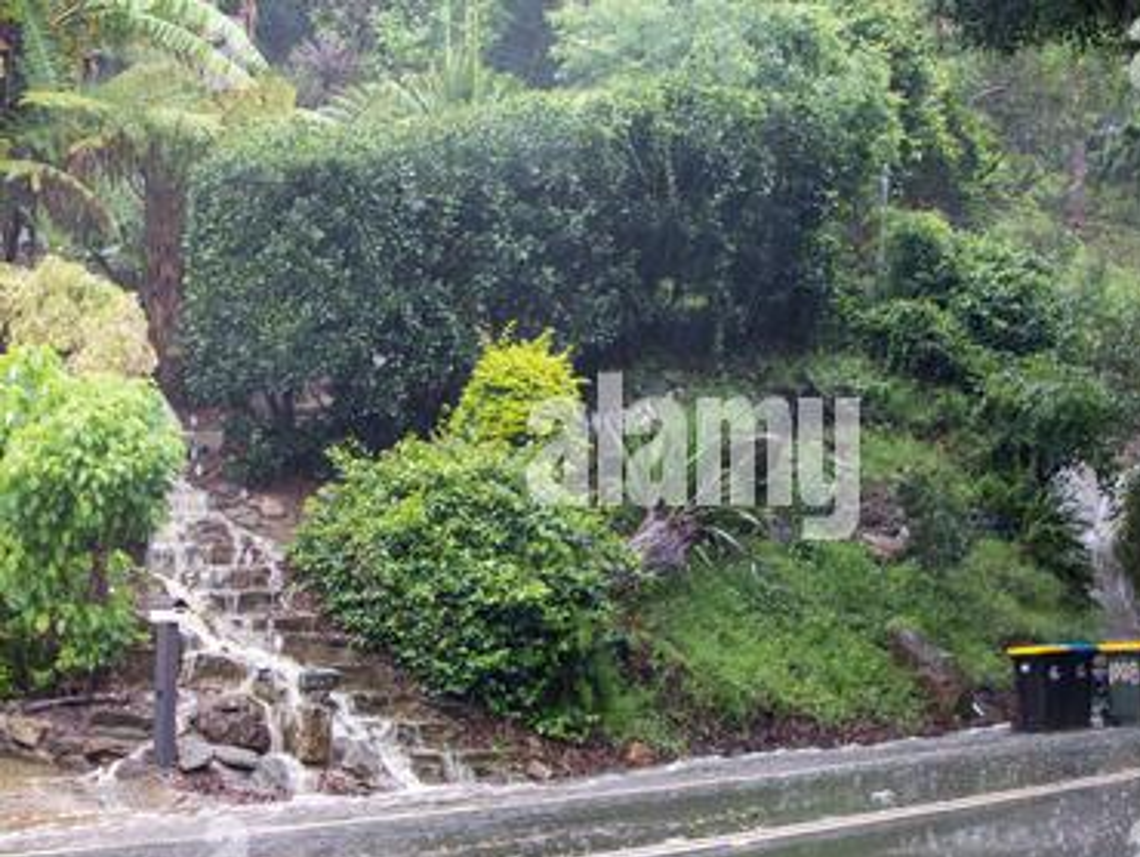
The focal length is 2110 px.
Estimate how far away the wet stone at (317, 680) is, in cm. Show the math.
Opposite edges: (298, 682), (340, 682)
Physical size ≈ 36.4 cm
Apparent size = 340 - 298 = 42 px
Distance = focal length · physical size / apparent size = 2110 · 36.4 / 42 = 1828.7 cm
